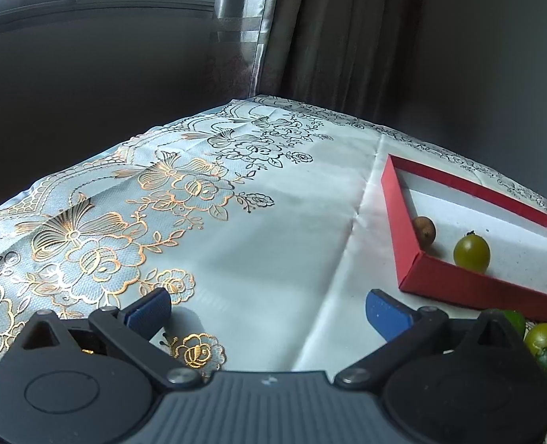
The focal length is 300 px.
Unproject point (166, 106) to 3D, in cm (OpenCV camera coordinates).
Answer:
(-28.2, -30.5, 70.1)

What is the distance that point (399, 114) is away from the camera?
3.931 ft

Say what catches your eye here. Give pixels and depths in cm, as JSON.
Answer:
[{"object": "tray", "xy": [408, 254], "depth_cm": 18.7}, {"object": "pale floral cloth", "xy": [119, 226], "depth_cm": 19.6}]

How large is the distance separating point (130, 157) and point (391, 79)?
1.172 m

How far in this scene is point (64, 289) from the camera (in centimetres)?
14.1

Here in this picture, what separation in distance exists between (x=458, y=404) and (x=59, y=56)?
774 mm

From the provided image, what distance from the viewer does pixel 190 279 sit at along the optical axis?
0.559ft

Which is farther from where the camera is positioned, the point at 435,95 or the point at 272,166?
the point at 435,95

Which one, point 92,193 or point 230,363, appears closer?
point 230,363

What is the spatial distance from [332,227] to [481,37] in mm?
1252

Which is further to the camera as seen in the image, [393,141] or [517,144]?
[517,144]

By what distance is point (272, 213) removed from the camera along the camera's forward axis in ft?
0.800

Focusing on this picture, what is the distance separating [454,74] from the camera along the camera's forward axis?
96.2 centimetres

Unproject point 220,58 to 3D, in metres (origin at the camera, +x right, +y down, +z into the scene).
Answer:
(-0.132, -0.411, 0.655)

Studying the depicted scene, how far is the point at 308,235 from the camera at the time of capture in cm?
22.8

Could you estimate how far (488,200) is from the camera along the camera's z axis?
309 millimetres

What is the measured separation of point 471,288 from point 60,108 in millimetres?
784

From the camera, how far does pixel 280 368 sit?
132mm
